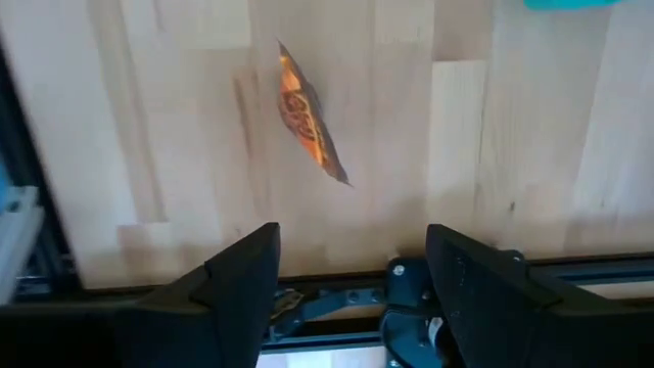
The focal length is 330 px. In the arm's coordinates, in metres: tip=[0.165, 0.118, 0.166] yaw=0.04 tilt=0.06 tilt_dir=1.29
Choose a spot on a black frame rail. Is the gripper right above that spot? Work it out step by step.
Black frame rail: pixel (590, 273)
Going straight down, the gripper lands at: (340, 167)
Offset right in the picture ≈ 0.248 m
Offset up in the picture ≈ -0.128 m
Picture right, in the arm's axes = (cos(yaw), sin(yaw)) = (cos(0.04), sin(0.04)) = (0.999, 0.040)
Picture up, in the arm's axes = (-sin(yaw), cos(yaw)) = (-0.040, 0.999)
Move = offset right × picture right + offset up × picture up = 0.248 × (0.999, 0.040) + (-0.128) × (-0.040, 0.999) = (0.253, -0.118) m
New position = tip + move = (0.165, 0.118) + (0.253, -0.118) = (0.418, 0.000) m
Length of the move = √(0.253² + (-0.118)²) = 0.279 m
Lined up (within 0.02 m)? 0.279 ≥ 0.02, so no
